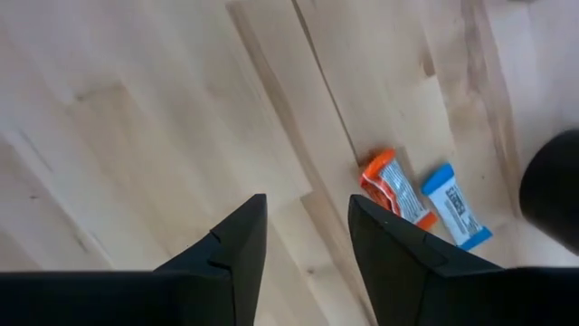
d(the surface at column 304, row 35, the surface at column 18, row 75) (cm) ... 19.4
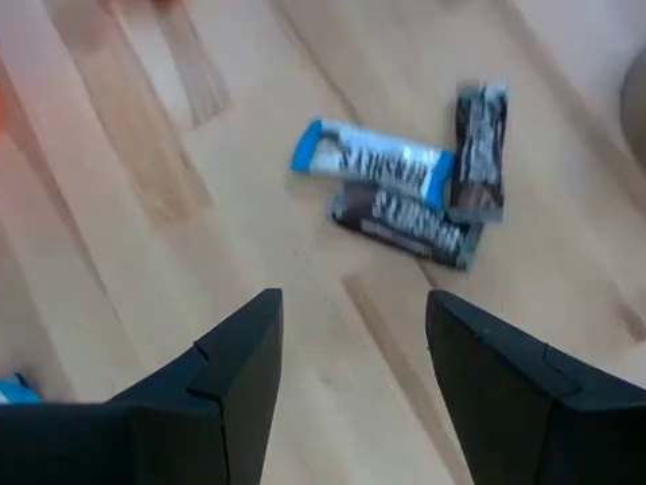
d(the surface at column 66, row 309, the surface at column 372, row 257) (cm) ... 19.5
